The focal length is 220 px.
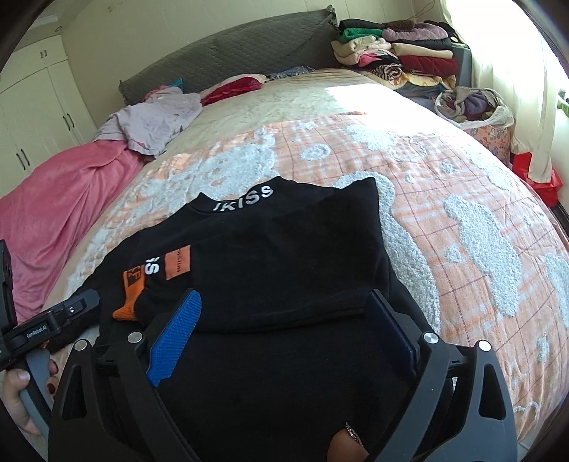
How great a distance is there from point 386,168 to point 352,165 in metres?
0.057

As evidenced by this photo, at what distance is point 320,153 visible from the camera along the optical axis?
391mm

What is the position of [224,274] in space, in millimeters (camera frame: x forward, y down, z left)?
(235, 46, 65)

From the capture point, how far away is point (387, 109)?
504 mm

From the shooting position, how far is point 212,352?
0.566 ft

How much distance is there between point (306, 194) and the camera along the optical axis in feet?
0.966

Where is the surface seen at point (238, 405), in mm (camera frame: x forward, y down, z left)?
(132, 139, 36)

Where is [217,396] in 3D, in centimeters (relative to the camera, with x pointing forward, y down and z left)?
(13.8, 13.6, 5.5)

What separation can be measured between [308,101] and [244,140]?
363mm

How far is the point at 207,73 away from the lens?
1.458 meters

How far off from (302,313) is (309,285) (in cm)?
3.2

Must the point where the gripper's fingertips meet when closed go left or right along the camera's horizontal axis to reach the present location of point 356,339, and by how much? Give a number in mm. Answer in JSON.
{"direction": "right", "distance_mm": 59}

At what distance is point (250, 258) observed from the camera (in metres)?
0.242

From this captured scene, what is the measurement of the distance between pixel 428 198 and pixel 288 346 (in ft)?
0.846

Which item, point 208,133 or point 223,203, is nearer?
point 223,203

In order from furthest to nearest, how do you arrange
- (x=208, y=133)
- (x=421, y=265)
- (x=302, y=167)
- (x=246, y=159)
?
(x=208, y=133) → (x=246, y=159) → (x=302, y=167) → (x=421, y=265)

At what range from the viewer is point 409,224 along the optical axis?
228 mm

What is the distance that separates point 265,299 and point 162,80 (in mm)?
2218

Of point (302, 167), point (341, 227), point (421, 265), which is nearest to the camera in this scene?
point (421, 265)

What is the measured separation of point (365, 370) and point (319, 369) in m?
0.036

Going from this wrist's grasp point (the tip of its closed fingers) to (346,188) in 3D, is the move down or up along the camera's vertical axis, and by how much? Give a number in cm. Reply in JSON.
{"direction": "up", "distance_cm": 9.1}

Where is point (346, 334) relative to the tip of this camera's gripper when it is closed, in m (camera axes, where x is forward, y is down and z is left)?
(0.032, 0.047, -0.052)

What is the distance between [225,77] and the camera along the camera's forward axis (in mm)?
1500

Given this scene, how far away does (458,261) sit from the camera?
0.570 ft

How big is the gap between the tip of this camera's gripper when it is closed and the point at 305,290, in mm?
77

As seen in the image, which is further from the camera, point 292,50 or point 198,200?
point 292,50

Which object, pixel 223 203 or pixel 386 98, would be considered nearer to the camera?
pixel 223 203
